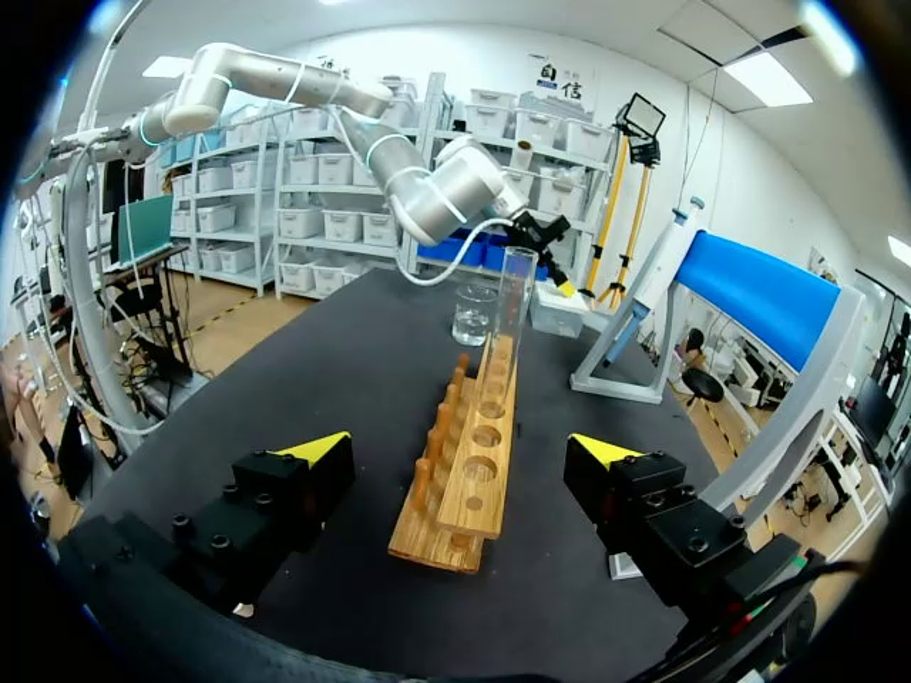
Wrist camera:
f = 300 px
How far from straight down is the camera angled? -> roughly 61°
